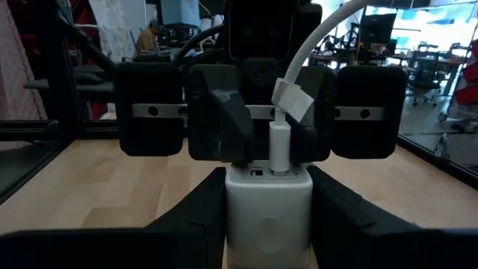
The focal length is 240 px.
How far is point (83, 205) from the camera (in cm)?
33.7
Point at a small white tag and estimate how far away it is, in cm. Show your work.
Location: (291, 99)
Opposite edges: (275, 87), (307, 110)
Size in pixels = sqrt((307 - 275)**2 + (110 - 87)**2) = 39 px
Real size ~ 1.5 cm
Distance from the camera = focal length * real size / size in pixels = 240 * 1.5 / 39 = 9.2 cm
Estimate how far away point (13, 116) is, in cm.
166.5
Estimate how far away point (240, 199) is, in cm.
8.3
